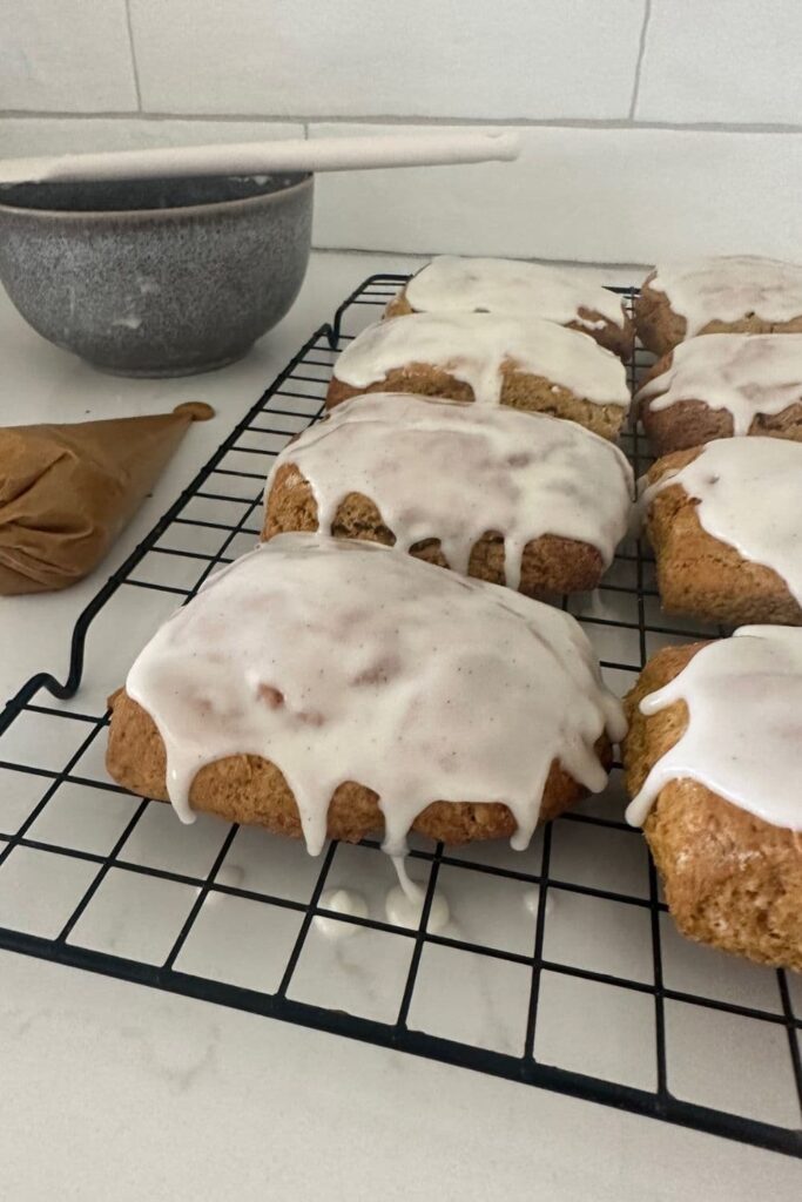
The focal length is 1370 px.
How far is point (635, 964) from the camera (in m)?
0.347
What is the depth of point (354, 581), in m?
0.394
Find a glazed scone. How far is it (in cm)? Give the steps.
Pixel: (363, 701)
Edges: (121, 690), (619, 715)
Apparent size = sqrt((619 - 121)^2 + (715 - 690)^2) = 499 px
True size: about 13.5 cm
Distance = focal length * true size / apparent size = 1370 * 13.5 / 499 = 37.1 cm
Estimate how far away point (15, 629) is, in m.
0.463
